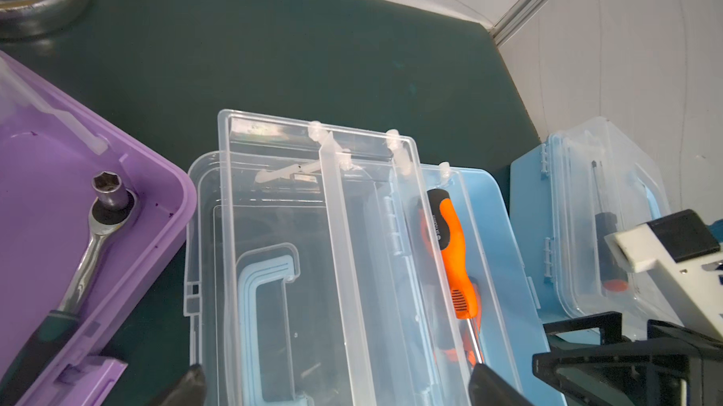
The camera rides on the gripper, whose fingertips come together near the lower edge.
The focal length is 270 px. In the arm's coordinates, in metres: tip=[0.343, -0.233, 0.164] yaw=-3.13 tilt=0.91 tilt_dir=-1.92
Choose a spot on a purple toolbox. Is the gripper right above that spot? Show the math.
Purple toolbox: at (36, 144)
Going straight down, the gripper lands at: (264, 358)
Gap right in the picture ~ -0.183 m
Gap up in the picture ~ 0.144 m
Picture right, in the arm's axes = (cos(yaw), sin(yaw)) = (cos(-3.13), sin(-3.13)) = (-1.000, -0.012)
Picture up, in the arm's axes = (-sin(yaw), cos(yaw)) = (0.012, -1.000)
Move = gap right * picture right + gap up * picture up = -0.183 * (-1.000, -0.012) + 0.144 * (0.012, -1.000) = (0.185, -0.142) m
Goal = tip + move = (0.343, -0.233) + (0.185, -0.142) = (0.528, -0.375) m
Distance to move = sqrt(0.185**2 + (-0.142)**2) = 0.233 m
Lined up (within 0.02 m)? 0.233 >= 0.02, so no
